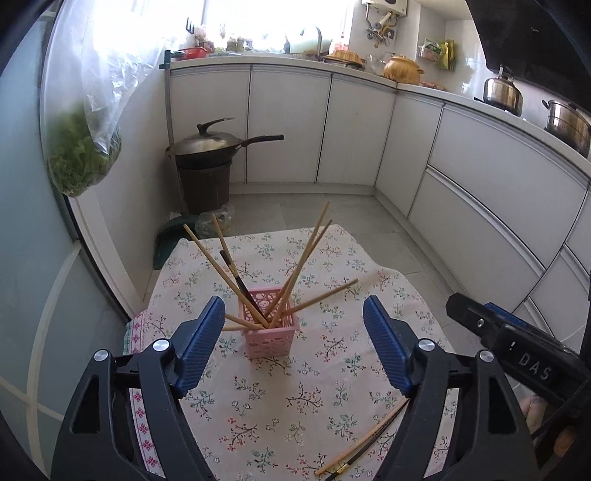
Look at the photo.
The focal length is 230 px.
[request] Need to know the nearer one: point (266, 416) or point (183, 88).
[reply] point (266, 416)
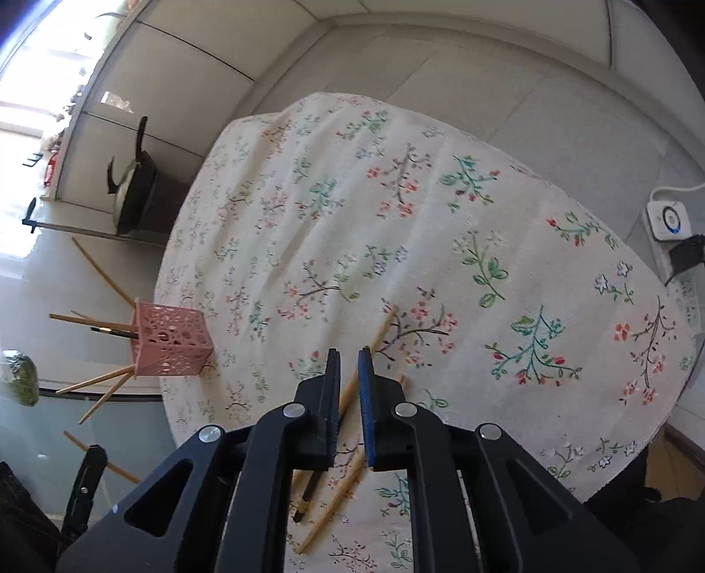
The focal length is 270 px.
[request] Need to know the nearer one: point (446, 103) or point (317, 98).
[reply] point (317, 98)
